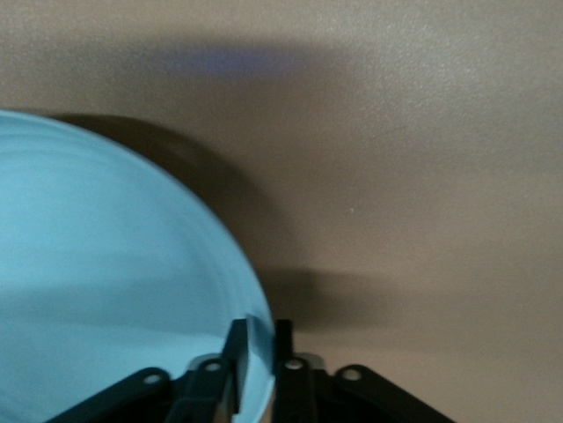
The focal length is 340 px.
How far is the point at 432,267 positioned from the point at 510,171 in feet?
0.162

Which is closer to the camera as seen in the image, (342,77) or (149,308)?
(342,77)

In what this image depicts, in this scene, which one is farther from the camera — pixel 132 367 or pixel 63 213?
pixel 132 367

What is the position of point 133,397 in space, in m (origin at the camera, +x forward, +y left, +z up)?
(0.100, 0.045, -0.055)

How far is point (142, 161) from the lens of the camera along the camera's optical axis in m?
0.126

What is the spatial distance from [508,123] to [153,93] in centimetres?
13.4

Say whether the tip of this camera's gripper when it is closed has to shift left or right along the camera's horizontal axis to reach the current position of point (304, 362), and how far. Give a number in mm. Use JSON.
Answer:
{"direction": "right", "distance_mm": 18}

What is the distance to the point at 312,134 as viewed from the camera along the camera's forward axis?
0.132m

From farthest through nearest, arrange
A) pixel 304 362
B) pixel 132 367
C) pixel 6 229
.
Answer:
pixel 132 367, pixel 6 229, pixel 304 362

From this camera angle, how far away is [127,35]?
122 millimetres

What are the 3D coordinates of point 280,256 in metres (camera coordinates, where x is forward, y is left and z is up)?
(0.152, 0.002, -0.019)

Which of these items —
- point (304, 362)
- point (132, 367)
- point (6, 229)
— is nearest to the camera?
point (304, 362)

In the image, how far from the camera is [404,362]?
0.553 feet

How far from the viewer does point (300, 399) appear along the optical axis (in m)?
0.092

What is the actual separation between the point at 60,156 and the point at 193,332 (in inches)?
3.60

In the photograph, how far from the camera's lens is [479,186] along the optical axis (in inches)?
5.32

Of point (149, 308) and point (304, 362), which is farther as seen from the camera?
point (149, 308)

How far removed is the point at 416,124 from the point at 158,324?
0.139 meters

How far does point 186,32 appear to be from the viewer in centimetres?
12.0

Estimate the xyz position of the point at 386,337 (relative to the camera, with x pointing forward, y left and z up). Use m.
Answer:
(0.164, -0.050, -0.060)

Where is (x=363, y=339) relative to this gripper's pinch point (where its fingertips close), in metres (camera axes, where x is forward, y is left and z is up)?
(0.001, -0.050, -0.002)

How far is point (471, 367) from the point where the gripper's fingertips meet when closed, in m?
0.105

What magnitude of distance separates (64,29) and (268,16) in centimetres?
7.4

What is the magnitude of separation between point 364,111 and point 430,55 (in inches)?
1.14

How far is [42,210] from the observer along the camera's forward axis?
5.42 inches

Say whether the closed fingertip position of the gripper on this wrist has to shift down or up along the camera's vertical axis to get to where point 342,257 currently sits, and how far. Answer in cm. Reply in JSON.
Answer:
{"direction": "up", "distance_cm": 4.0}

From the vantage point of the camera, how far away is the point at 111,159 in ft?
0.422
